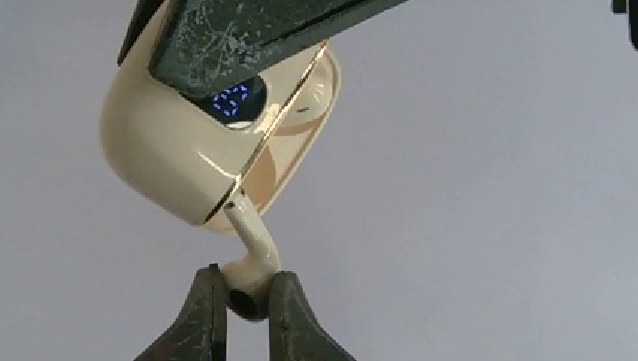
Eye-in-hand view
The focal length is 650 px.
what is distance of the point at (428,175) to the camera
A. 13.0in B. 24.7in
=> B
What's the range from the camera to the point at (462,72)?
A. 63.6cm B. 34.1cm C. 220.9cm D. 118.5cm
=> A
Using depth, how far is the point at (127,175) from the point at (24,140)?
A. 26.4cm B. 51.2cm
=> B
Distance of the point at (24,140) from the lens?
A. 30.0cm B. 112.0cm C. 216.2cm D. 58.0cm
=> D
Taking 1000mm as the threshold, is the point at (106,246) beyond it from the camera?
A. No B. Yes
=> A
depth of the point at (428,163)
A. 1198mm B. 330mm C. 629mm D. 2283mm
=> C
